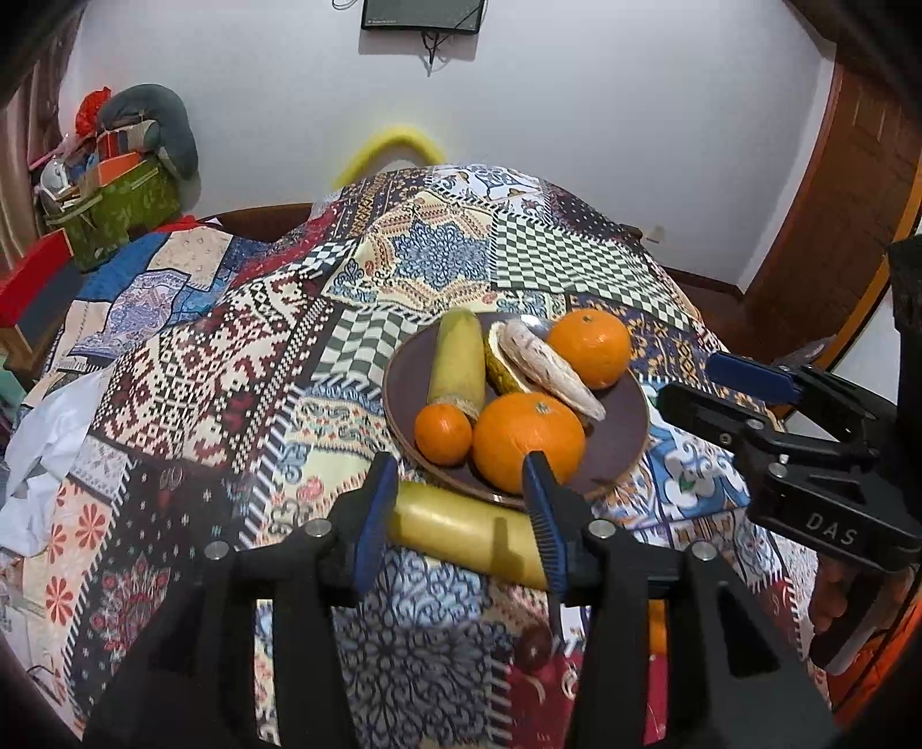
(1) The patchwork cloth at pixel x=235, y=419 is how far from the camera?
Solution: That's 19.7 cm.
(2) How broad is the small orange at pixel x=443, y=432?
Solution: It's about 3.1 cm across.
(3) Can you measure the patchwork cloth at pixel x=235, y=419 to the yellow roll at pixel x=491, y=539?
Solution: Straight line: 17.5 cm.
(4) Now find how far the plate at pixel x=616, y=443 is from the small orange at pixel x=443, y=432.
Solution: Looks like 12.4 cm.
